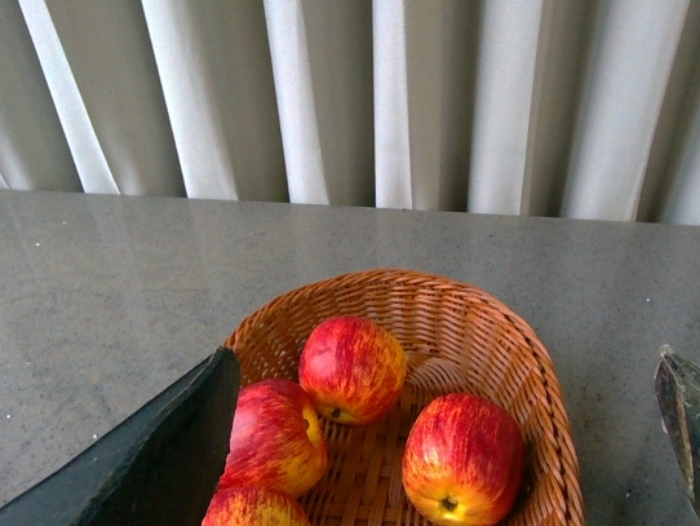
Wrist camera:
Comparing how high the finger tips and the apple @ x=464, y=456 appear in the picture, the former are higher.
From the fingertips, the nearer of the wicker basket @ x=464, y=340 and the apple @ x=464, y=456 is the apple.
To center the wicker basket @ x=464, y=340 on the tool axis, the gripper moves 1.9 inches right and 7.8 inches down.
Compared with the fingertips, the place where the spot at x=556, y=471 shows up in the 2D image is lower.
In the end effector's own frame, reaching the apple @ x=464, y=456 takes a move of 1.1 inches right, 6.2 inches down and 4.2 inches forward.
